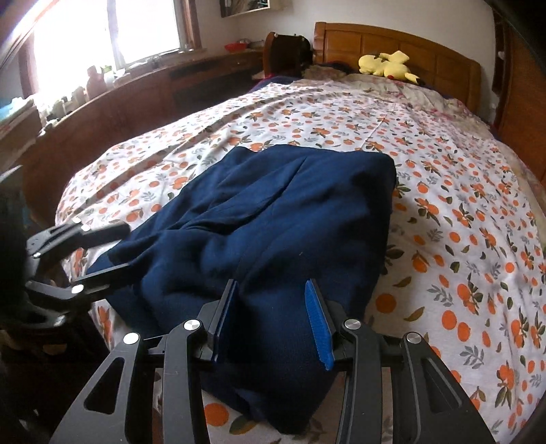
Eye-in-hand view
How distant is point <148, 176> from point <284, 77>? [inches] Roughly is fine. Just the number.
43
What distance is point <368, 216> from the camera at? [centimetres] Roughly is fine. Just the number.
17
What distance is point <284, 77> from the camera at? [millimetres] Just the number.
1021
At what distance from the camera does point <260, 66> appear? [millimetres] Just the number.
1473
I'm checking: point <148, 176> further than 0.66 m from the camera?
No
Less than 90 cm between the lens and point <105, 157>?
Yes
